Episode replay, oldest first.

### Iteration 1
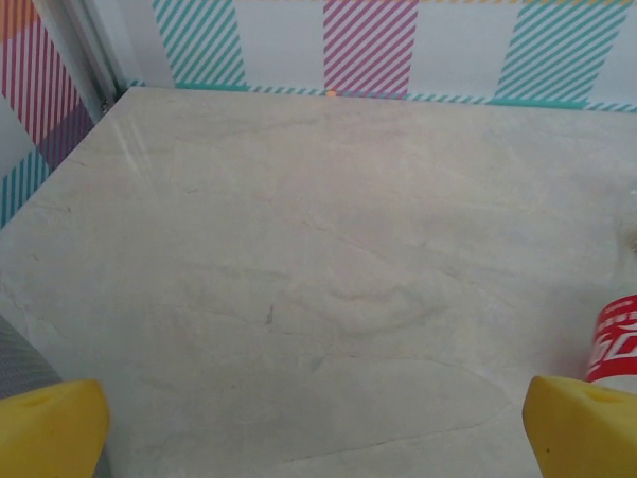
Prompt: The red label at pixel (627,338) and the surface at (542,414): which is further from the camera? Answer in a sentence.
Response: My answer is the red label at pixel (627,338).

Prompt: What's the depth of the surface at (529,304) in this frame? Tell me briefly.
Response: 25.1 cm or so.


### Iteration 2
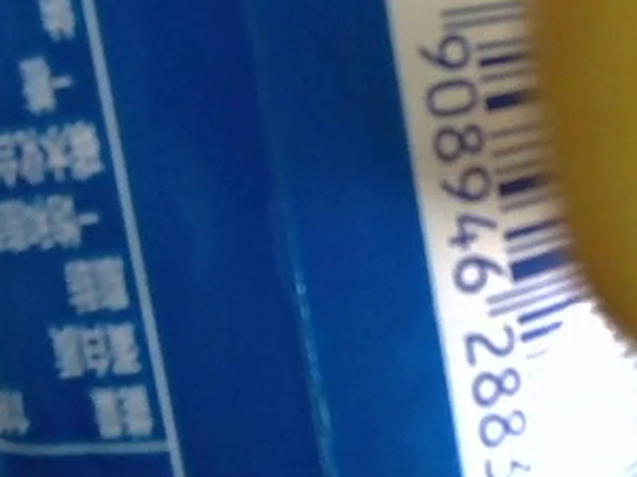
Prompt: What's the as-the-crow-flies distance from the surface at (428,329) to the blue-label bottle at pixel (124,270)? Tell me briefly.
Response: Around 1.8 cm, point to point.

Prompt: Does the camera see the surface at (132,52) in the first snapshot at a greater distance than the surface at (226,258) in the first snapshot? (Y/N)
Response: Y

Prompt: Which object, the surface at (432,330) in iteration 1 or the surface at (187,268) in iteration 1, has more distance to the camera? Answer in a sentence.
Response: It's the surface at (187,268) in iteration 1.

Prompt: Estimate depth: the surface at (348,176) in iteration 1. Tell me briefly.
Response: Approximately 33.7 cm.

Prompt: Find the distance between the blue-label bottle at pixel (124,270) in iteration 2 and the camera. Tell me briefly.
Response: Somewhere near 5.1 cm.

